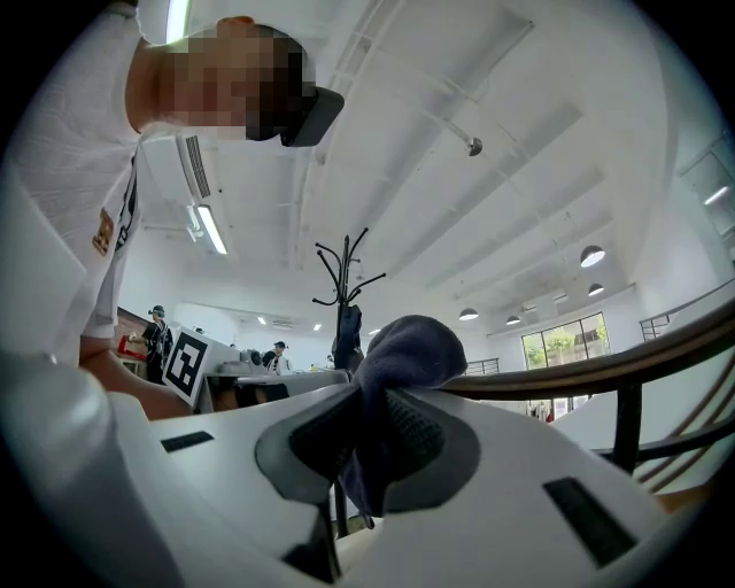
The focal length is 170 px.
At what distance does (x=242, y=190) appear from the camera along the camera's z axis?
256.0cm

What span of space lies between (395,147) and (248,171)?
2.537 m

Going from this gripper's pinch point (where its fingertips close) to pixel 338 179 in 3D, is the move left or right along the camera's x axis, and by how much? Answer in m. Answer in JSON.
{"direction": "left", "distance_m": 0.555}

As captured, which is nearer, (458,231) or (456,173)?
(456,173)

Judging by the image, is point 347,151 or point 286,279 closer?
point 347,151

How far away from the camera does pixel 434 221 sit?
3.676 meters

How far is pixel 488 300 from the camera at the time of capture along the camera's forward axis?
5903mm

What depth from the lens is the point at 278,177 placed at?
2.482m

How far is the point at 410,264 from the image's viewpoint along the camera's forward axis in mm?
4959

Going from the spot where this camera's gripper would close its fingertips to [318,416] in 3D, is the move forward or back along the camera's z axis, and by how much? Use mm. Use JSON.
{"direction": "back", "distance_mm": 37}

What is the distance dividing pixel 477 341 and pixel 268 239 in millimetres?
8068

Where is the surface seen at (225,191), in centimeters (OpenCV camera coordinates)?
(-279.1, -208.1, 247.5)

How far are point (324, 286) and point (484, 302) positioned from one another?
593.7cm

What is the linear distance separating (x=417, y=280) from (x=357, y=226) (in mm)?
2875

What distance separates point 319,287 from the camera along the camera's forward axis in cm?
510.3

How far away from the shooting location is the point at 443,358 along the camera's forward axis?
10.7 centimetres

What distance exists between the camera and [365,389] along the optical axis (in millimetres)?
99

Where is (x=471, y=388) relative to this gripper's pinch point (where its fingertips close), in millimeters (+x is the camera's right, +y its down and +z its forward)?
(319, 225, 347)

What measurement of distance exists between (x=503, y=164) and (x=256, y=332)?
7658mm

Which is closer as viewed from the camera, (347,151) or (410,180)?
(347,151)

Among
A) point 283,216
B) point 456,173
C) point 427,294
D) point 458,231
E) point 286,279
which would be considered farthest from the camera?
point 427,294

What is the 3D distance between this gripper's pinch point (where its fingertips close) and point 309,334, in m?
5.834

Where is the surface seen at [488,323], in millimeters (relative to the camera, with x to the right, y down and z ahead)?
(5106, 1069, 6577)

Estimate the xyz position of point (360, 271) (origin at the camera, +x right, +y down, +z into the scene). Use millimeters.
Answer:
(-277, -771, 4955)

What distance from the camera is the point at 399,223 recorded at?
12.302 feet

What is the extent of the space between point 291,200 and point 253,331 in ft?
14.161

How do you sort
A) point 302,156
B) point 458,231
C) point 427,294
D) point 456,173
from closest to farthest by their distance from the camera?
point 302,156
point 456,173
point 458,231
point 427,294
